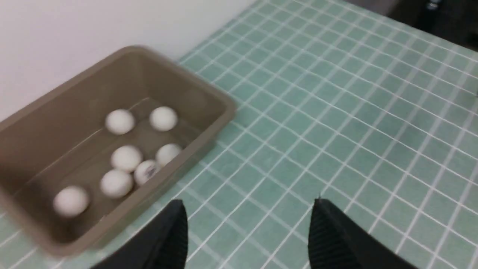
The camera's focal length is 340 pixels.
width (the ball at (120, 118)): 0.042 m.
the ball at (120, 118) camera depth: 0.512 m.
